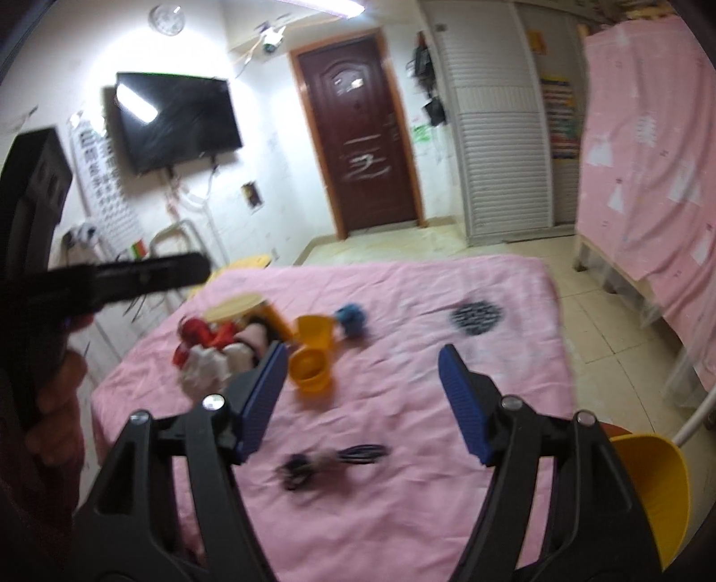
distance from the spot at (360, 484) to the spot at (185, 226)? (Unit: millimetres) 1431 millimetres
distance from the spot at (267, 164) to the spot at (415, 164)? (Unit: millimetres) 1329 millimetres
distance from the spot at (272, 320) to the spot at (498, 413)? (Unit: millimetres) 247 millimetres
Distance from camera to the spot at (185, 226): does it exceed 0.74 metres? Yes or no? yes
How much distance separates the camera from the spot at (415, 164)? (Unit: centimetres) 236.0 centimetres
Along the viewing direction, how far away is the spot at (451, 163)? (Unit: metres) 1.925 metres
